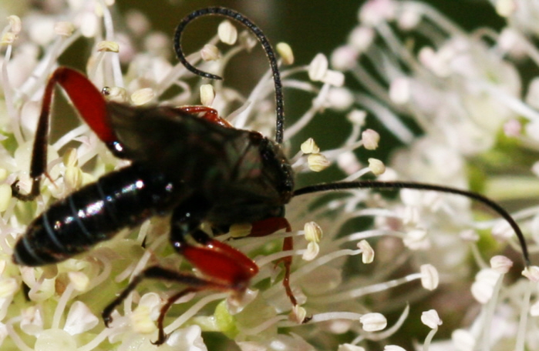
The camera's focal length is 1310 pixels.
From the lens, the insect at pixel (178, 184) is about 2 in away.
